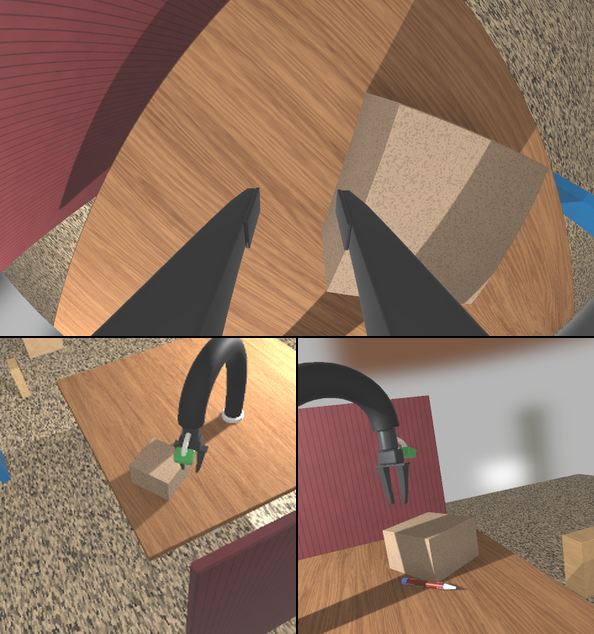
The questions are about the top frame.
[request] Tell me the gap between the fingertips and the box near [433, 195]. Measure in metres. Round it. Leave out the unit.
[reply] 0.10
